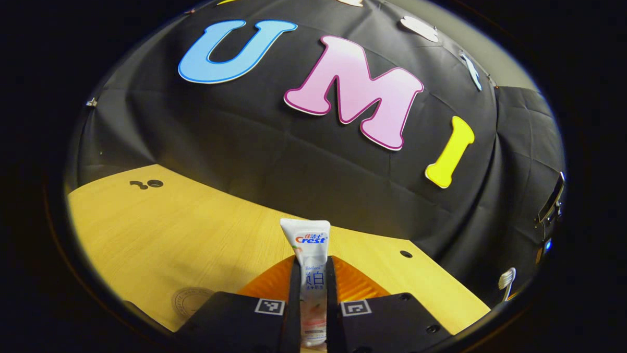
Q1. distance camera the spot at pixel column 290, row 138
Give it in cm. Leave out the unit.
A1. 41.1

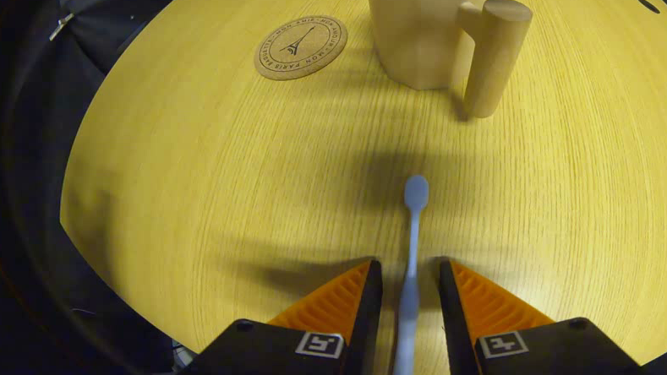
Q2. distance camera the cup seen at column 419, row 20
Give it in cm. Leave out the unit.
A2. 10.7

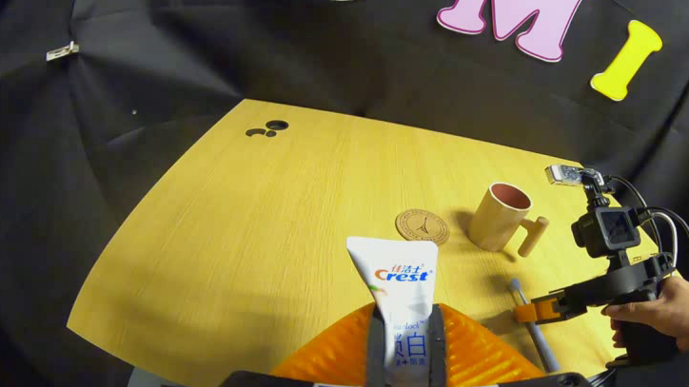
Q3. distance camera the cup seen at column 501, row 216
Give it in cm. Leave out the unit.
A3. 41.6

